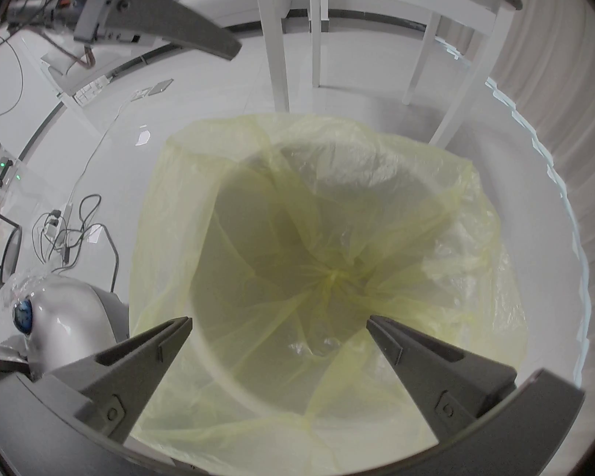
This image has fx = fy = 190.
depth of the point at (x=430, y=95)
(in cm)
About 57.8 centimetres from the camera.
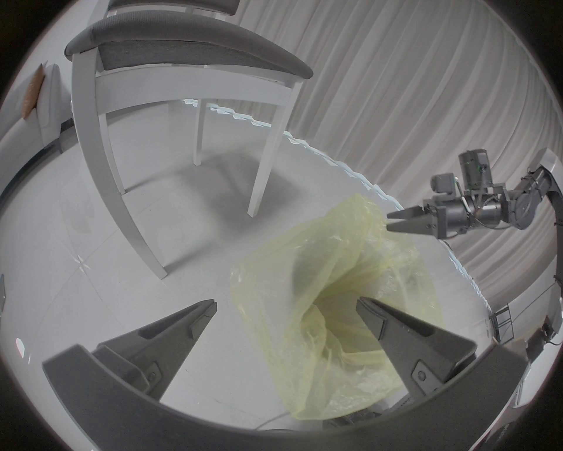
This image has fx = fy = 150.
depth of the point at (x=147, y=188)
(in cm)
About 43.4 centimetres from the camera.
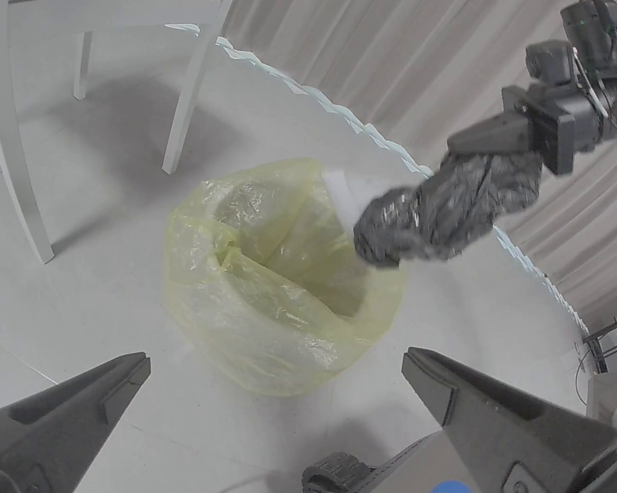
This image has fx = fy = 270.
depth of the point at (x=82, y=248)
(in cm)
About 38.5 centimetres from the camera.
